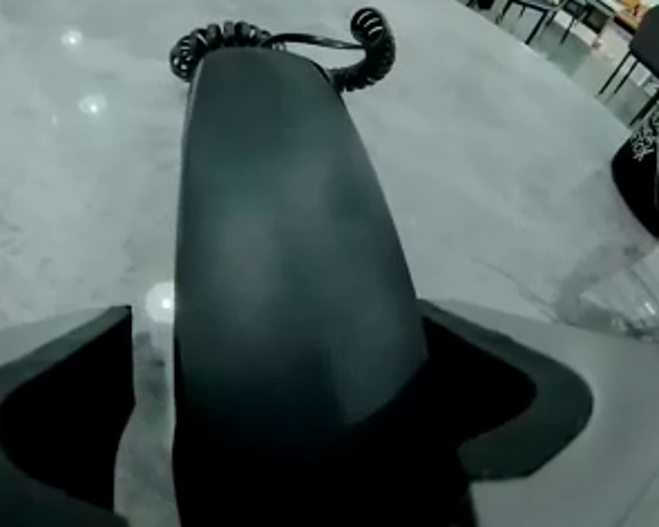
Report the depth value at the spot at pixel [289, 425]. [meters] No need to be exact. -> around 0.08 m
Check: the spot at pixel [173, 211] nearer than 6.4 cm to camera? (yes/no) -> no
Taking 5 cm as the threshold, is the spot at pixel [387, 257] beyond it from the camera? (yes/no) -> yes
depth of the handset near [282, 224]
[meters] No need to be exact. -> around 0.09 m
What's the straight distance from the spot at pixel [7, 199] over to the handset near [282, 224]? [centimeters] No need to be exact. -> around 13 cm
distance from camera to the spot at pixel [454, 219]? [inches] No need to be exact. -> around 7 in
